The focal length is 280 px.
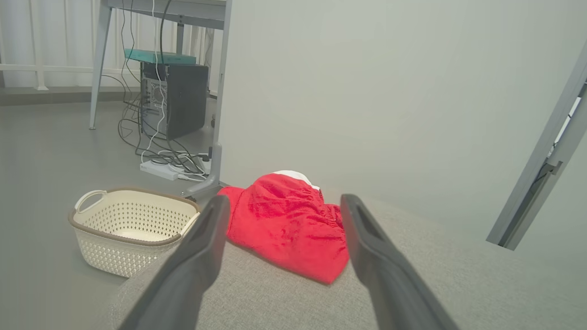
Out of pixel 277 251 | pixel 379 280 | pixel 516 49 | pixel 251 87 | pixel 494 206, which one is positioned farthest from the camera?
pixel 251 87

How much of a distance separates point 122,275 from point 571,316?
828 millimetres

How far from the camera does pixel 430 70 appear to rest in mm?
711

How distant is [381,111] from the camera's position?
2.602 feet

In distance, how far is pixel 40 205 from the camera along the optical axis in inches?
34.34

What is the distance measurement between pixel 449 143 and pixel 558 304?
1.516 feet

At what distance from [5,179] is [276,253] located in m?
1.22

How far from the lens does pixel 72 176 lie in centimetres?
107.7

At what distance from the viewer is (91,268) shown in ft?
2.25

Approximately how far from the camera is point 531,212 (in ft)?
2.28

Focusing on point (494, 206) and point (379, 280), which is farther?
point (494, 206)

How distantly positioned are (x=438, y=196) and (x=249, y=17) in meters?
0.79

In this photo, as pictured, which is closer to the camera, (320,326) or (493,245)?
(320,326)

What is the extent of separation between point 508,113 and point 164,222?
982 mm

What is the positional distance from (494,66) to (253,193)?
639mm

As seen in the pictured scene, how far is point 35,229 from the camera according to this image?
2.525 ft

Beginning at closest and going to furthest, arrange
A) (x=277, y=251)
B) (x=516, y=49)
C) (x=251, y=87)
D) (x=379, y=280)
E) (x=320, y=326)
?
1. (x=379, y=280)
2. (x=320, y=326)
3. (x=277, y=251)
4. (x=516, y=49)
5. (x=251, y=87)

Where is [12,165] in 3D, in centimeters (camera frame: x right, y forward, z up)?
(-113.3, 107.4, -0.1)

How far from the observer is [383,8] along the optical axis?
0.71 meters

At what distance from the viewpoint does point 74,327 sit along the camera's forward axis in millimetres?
541

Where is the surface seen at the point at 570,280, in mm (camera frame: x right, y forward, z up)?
(411, 406, -173)

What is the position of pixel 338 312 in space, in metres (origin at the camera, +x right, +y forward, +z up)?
(0.045, 0.284, -0.149)

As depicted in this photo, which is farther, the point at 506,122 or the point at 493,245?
the point at 506,122
